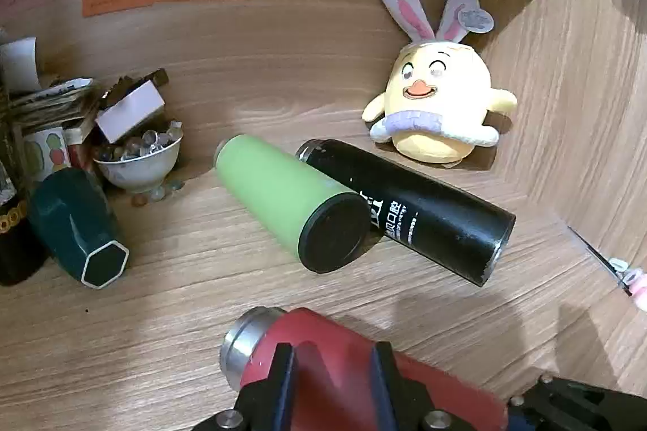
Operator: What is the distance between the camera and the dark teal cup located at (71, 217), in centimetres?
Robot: 20.3
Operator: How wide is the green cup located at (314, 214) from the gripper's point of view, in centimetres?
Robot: 6.0
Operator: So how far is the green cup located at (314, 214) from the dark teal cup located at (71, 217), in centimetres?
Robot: 18.4
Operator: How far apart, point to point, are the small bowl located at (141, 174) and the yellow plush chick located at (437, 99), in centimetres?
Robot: 35.6
